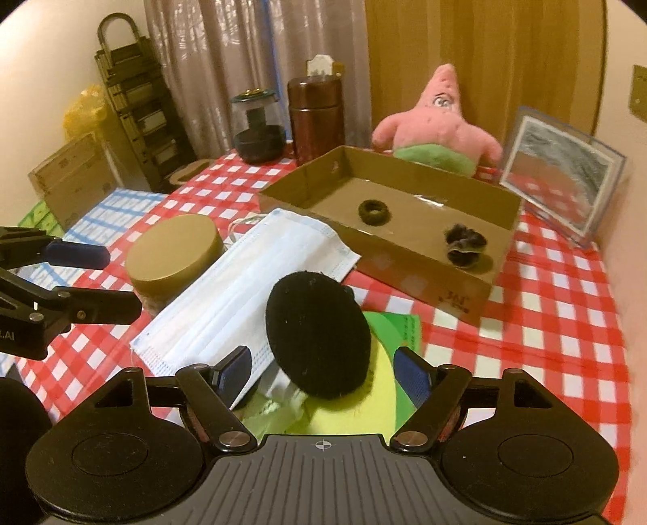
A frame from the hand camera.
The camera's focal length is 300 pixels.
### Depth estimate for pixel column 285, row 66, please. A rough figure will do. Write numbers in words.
one thousand three hundred thirty-four millimetres

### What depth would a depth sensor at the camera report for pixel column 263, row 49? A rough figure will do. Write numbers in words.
one thousand two hundred sixty-eight millimetres

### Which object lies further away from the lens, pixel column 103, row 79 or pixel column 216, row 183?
pixel column 103, row 79

